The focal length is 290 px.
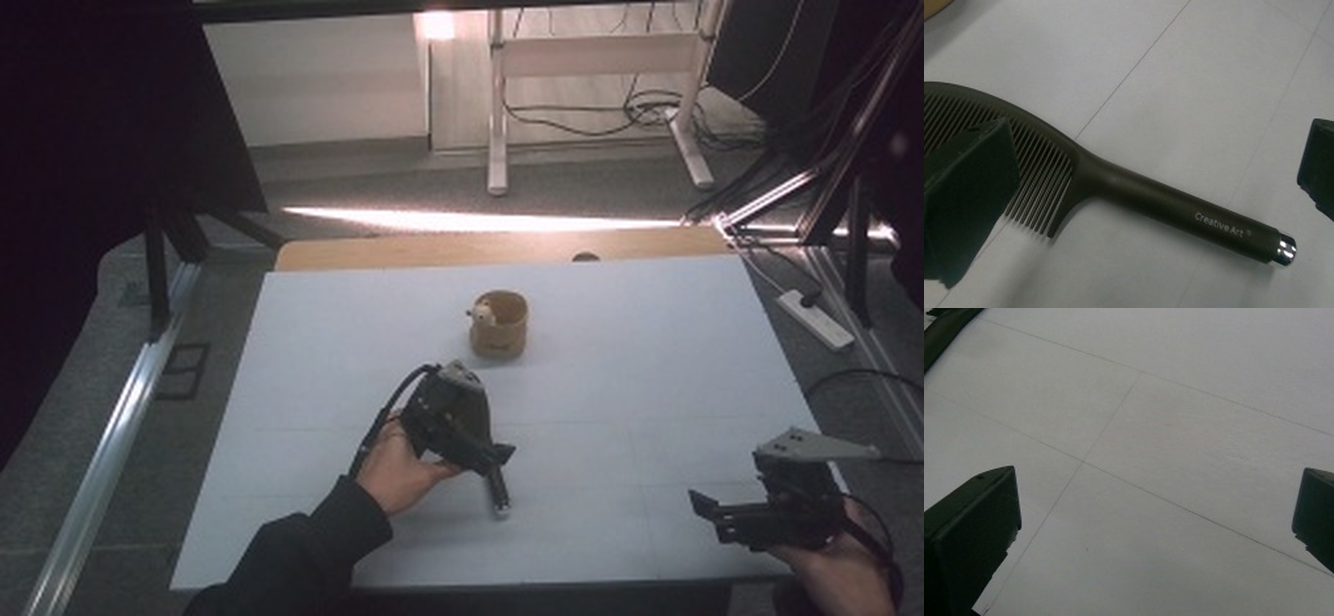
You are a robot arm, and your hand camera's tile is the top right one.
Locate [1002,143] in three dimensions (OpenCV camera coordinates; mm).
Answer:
(-36, -3, 81)

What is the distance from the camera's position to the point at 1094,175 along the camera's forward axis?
140 millimetres

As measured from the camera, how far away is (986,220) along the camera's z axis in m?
0.075

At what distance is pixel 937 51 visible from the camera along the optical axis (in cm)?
16.1

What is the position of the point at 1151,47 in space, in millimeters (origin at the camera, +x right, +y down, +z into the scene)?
(15, -68, 184)

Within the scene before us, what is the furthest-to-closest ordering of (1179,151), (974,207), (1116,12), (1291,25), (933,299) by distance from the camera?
(1291,25)
(1116,12)
(1179,151)
(933,299)
(974,207)

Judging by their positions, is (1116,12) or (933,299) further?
(1116,12)

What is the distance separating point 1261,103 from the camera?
0.184m

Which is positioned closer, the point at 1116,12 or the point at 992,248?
the point at 992,248

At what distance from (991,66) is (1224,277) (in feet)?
0.561

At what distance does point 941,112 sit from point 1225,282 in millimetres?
170

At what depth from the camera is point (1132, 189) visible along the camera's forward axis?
0.138 m

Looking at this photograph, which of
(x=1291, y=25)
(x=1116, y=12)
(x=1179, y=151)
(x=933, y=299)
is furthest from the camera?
(x=1291, y=25)

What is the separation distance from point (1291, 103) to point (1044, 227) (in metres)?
0.173

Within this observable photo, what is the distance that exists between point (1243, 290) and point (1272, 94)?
0.125 meters

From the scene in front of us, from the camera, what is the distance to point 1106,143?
15.8cm

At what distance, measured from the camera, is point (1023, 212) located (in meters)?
0.141

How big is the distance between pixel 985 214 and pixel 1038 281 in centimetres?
7.3

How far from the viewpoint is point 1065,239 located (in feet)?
0.459

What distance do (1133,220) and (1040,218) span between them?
46mm

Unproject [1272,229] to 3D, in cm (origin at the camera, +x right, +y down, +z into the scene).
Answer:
(7.1, 3.7, 13.7)

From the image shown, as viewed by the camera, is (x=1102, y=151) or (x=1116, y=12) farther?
(x=1116, y=12)

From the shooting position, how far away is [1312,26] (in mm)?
215
